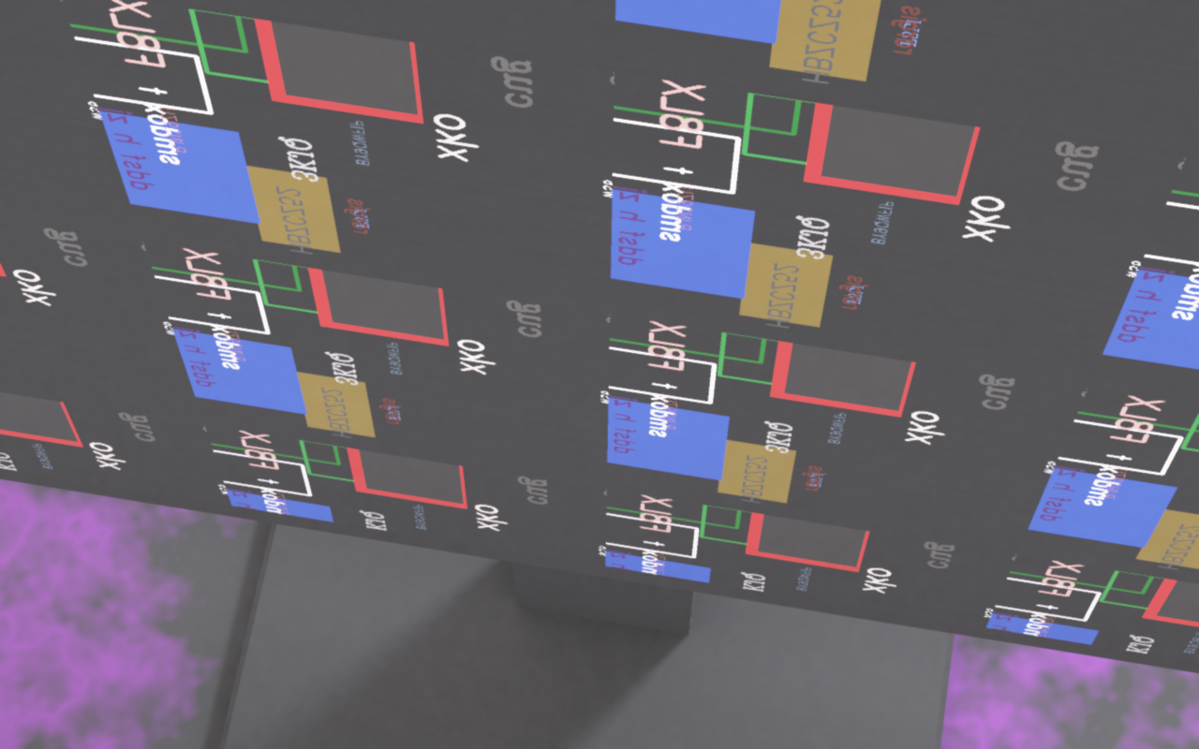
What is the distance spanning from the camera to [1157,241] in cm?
54.1

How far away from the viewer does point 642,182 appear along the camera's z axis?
1.822 ft

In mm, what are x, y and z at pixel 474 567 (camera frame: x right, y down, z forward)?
(-40, 61, 856)

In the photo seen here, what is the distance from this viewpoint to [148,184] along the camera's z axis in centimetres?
59.6

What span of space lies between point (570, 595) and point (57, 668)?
0.543ft

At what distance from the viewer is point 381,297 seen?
629mm

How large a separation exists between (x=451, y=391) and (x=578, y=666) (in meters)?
0.192

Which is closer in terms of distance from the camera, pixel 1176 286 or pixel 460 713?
pixel 1176 286

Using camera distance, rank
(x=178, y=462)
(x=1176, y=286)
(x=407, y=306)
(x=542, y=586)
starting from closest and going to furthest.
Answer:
(x=1176, y=286), (x=407, y=306), (x=178, y=462), (x=542, y=586)

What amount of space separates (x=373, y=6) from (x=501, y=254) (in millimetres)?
100

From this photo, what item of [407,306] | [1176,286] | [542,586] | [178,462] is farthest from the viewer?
[542,586]

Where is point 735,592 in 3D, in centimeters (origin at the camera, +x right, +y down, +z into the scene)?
(3.9, 6.3, 77.5)

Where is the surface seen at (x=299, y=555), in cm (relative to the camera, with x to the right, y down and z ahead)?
(-9.5, 5.8, 85.8)

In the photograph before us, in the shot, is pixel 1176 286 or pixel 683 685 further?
pixel 683 685

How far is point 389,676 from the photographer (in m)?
0.841

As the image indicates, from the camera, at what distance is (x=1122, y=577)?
2.335 ft

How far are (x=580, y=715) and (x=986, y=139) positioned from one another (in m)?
0.364

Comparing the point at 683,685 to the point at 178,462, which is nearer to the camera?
the point at 178,462

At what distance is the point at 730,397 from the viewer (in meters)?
0.648

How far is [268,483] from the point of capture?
75.7cm

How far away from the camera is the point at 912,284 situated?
0.577 m

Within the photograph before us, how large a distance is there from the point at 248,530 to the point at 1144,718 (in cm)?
29.1

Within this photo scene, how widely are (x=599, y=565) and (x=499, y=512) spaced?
0.042 metres
